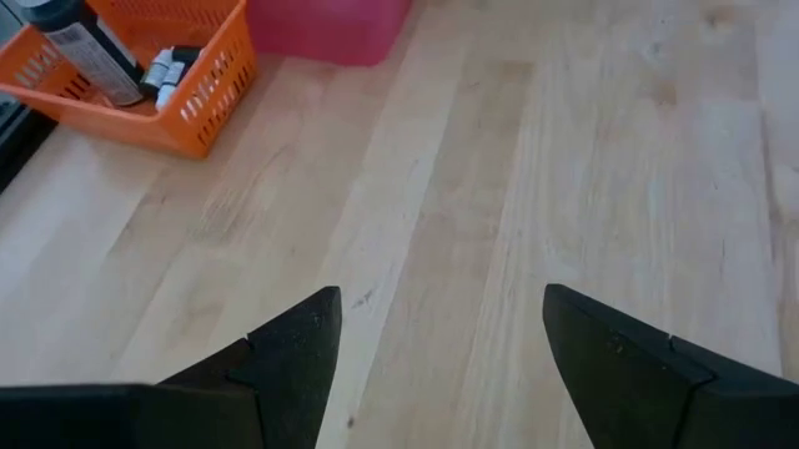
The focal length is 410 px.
Input: Is the orange tray at pixel [156, 24] within a 70 cm straight-line reach from the fingertips of the gripper? Return a boolean.
Output: true
Input: right or left: the small bottle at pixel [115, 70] position relative to gripper in the photo?
Output: left
